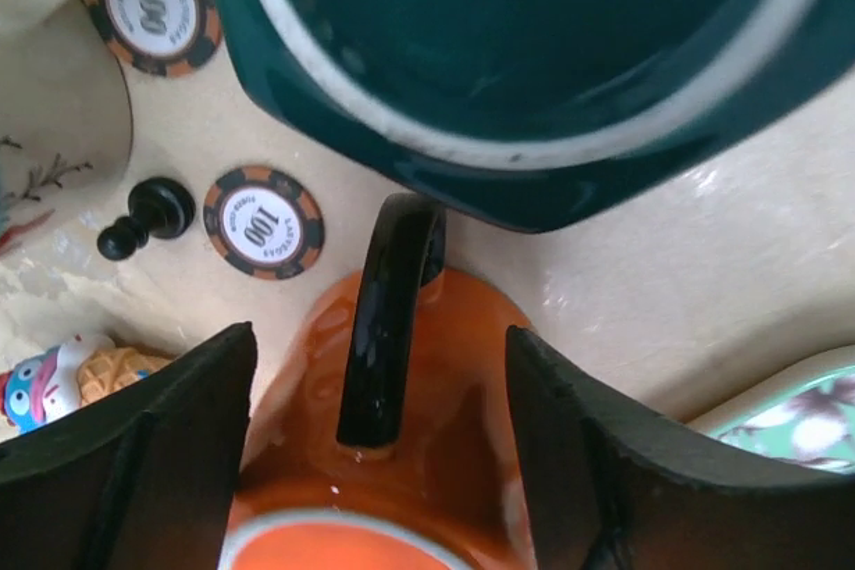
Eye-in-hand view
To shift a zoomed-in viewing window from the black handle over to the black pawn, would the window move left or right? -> left
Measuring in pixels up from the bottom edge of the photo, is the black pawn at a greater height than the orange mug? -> yes
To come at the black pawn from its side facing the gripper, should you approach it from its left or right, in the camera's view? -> right
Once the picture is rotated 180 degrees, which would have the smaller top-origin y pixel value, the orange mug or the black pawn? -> the orange mug
